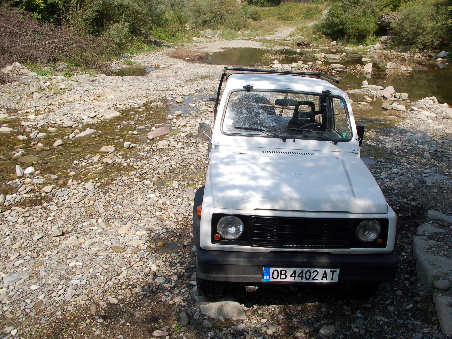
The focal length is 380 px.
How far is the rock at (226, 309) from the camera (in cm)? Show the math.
Edges: (200, 310), (243, 310)
True size ≈ 36.3 cm
Size in pixels = 243 - 200 = 43 px
Distance = focal length × true size / size in pixels = 380 × 36.3 / 43 = 320.8 cm
